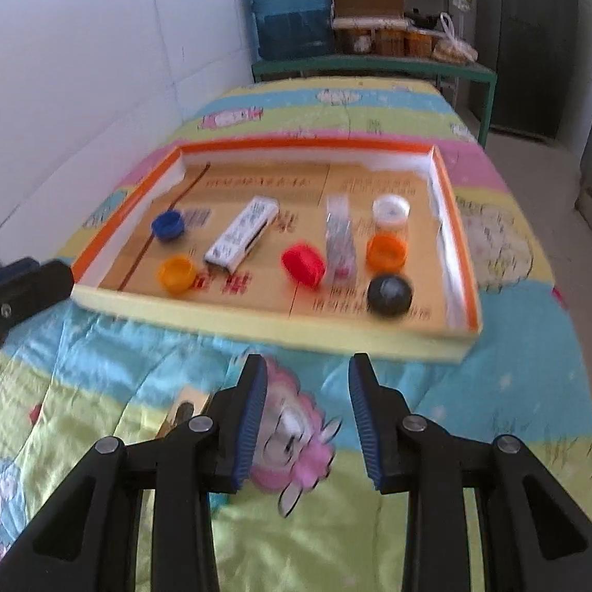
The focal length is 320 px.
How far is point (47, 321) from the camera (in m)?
0.218
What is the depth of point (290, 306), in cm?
21.2
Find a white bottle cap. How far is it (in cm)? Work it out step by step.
Position in the image: (389, 209)
Opposite edges: (372, 211), (409, 211)
Span in pixels = 409 - 372 = 37 px
Real span ~ 3.1 cm
Distance from the camera = focal length * real span / span in pixels = 320 * 3.1 / 37 = 26.8 cm
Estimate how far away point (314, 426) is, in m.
0.157
